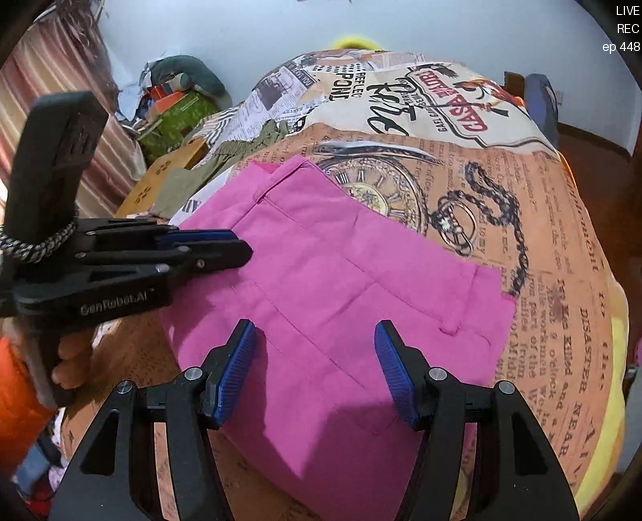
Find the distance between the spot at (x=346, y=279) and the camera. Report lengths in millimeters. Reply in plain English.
It's roughly 140mm from the lens.

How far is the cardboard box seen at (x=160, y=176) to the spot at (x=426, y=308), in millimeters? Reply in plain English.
Roughly 843mm in a straight line.

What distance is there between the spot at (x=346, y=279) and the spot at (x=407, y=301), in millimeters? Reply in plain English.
Estimated: 37mm.

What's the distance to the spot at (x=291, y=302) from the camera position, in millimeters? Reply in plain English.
Its depth is about 135mm.

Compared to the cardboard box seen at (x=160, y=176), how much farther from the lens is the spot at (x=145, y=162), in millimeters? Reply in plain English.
The spot at (x=145, y=162) sits 667mm further back.

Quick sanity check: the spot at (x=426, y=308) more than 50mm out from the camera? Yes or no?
Yes.

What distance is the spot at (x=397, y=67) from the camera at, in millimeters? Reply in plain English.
398mm, roughly.

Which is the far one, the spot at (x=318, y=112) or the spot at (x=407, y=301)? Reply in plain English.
Looks like the spot at (x=318, y=112).

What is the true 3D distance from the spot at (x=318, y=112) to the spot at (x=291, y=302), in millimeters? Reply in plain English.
Around 297mm.

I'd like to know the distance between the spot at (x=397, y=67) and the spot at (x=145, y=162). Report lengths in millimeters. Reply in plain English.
Roughly 1681mm.

